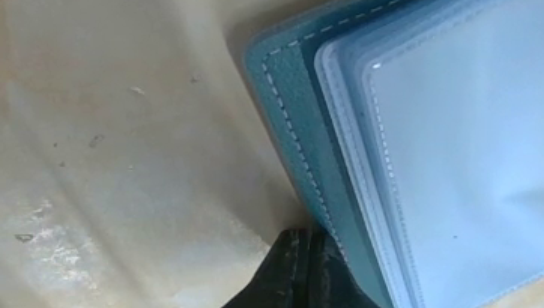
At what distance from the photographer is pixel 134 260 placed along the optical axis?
0.143 m

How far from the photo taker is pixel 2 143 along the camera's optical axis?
0.116 metres

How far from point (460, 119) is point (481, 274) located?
49 mm

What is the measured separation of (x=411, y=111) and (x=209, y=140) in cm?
3.8

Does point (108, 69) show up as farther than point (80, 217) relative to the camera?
No

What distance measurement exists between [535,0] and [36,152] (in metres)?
0.093

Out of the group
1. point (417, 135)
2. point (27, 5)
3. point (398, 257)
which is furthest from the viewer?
point (398, 257)

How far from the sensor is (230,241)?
0.477 feet

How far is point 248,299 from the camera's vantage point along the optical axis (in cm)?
10.1

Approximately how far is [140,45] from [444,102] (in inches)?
2.21

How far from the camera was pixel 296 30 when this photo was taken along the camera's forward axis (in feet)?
0.362

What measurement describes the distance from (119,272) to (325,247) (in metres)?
0.048

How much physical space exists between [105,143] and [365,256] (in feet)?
0.205

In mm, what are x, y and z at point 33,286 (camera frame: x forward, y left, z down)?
(142, 51, 29)

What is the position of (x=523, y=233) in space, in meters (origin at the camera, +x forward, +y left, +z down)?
(0.149, -0.059, 0.019)

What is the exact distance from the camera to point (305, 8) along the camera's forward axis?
111 millimetres

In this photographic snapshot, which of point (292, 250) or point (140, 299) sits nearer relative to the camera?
point (292, 250)

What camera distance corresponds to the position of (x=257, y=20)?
11.0 centimetres

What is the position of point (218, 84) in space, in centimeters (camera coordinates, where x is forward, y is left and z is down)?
(11.7, 0.9, -1.2)

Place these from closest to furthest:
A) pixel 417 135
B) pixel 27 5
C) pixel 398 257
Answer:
pixel 27 5, pixel 417 135, pixel 398 257

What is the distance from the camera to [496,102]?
4.89 inches

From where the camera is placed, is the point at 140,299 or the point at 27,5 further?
the point at 140,299

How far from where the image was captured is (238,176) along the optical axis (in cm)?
13.3
